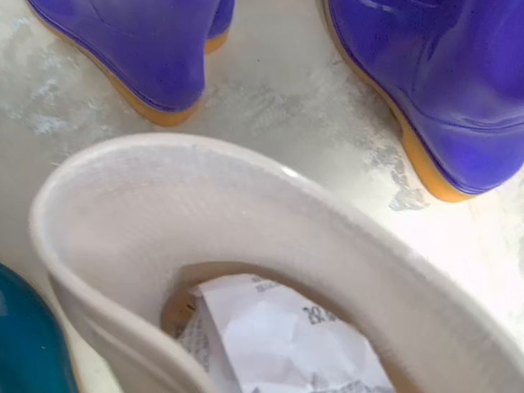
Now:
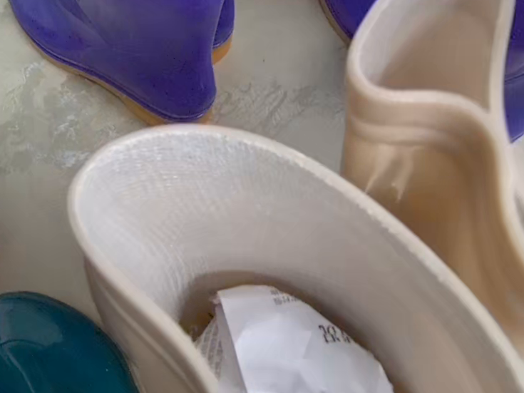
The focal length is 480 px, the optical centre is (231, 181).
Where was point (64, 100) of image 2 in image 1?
[48, 63]
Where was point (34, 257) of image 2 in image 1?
out of view
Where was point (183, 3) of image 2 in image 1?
out of view
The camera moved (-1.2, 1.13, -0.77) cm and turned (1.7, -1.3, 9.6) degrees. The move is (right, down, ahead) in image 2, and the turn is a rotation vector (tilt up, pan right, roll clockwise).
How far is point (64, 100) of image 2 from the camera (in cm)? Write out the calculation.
In image 1: (48, 63)
Lens distortion: small, but non-square pixels can throw off triangulation
Depth ≈ 43.2 cm
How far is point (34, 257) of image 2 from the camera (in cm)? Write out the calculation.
In image 1: out of view, so can't triangulate
Depth ≈ 37.9 cm
